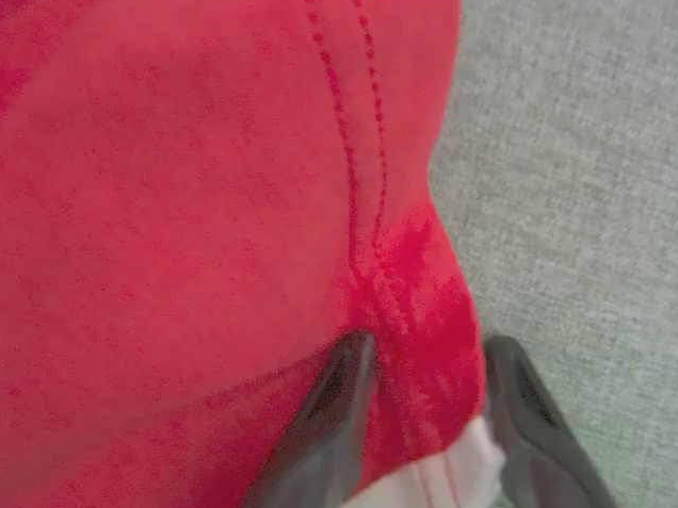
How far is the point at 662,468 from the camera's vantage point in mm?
91

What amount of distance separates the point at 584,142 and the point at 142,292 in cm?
8.6

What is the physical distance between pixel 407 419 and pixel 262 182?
0.163ft

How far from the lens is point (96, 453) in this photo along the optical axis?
0.096 meters

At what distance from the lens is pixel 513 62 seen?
10.2 cm

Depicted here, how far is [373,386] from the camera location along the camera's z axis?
0.302ft

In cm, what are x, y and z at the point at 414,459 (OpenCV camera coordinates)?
(1.4, 3.8, 9.3)

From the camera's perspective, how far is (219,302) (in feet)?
0.318

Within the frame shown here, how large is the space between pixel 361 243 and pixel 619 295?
0.051m

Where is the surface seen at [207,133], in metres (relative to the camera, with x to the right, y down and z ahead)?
(-0.022, -0.020, 0.094)

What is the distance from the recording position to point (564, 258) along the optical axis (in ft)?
0.320

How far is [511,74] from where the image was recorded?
0.334 ft

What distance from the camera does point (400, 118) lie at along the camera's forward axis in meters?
0.094

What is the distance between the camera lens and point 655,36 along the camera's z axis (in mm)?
101

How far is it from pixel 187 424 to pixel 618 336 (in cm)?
8.3

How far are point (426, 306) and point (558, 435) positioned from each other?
32 millimetres

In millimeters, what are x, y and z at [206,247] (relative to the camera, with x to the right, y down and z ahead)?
(-23, -1, 98)

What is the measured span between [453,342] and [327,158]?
1.55 inches
